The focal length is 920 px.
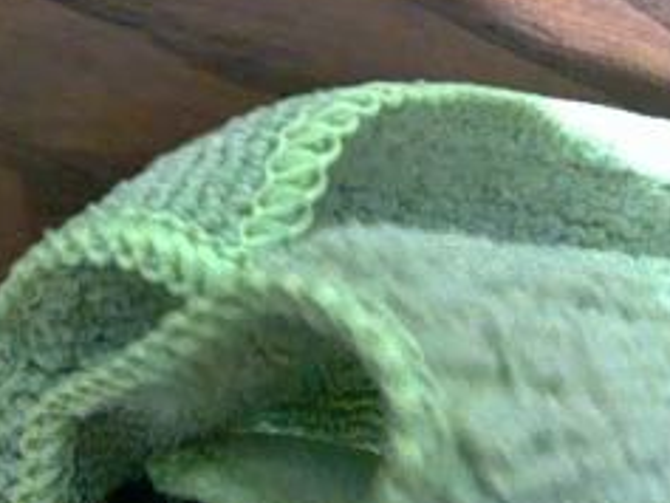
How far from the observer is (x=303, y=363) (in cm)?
7.9

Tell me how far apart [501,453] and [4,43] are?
0.169ft

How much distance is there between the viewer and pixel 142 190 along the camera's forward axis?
0.263 feet

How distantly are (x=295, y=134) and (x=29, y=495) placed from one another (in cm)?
4.0

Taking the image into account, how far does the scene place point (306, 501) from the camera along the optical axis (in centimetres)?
7.7

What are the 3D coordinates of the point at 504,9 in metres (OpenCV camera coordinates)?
(0.019, -0.028, 0.109)

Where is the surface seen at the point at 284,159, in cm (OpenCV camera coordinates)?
(-0.5, -0.8, 8.1)

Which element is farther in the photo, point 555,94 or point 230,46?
point 555,94

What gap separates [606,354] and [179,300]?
39 millimetres

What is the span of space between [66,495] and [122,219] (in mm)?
25

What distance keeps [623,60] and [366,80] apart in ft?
0.14

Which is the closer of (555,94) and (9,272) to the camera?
(9,272)

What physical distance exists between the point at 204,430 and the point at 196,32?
0.04 metres

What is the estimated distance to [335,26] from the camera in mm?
94

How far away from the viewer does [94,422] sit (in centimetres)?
7.7

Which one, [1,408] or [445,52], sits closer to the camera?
[1,408]

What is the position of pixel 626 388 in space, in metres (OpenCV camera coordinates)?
(0.025, 0.012, 0.089)

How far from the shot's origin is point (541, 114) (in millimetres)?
103

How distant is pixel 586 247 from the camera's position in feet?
0.37

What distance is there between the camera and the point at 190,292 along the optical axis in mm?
73

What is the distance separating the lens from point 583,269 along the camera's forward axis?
3.71 inches
